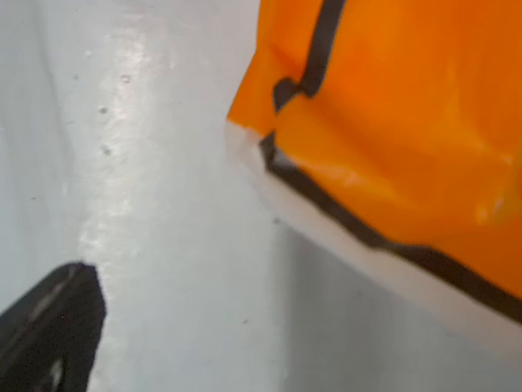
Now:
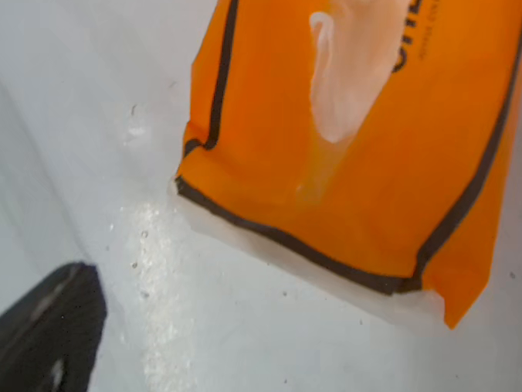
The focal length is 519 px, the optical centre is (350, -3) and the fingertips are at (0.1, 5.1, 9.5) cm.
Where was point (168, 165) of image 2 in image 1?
[184, 11]
